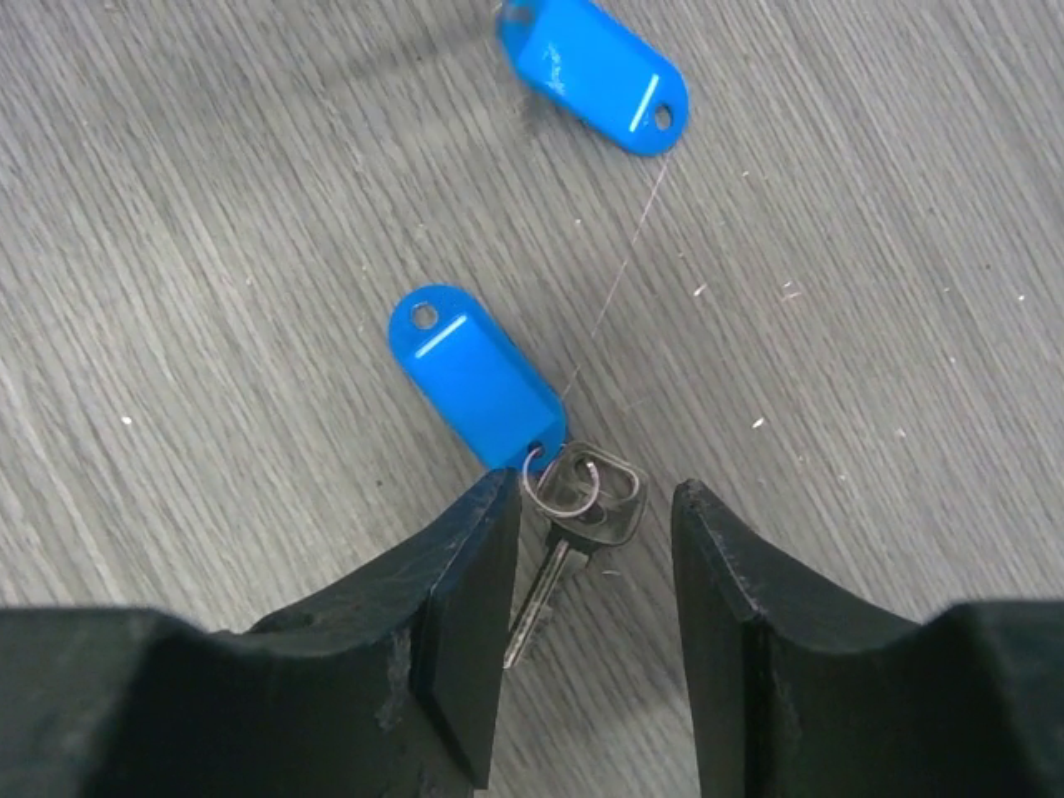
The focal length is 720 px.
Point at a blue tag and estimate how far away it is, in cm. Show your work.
Location: (461, 358)
Edges: (407, 295), (546, 463)
Size in pixels = √((546 − 407)² + (463 − 295)²) = 218 px
Physical size ≈ 4.9 cm
Distance from the camera = focal length × physical size ÷ size in pixels = 720 × 4.9 ÷ 218 = 16.2 cm
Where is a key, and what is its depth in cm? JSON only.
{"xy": [587, 532], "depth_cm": 16.5}
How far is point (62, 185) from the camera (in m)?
0.155
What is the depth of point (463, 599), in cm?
9.2
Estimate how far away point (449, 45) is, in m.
0.168
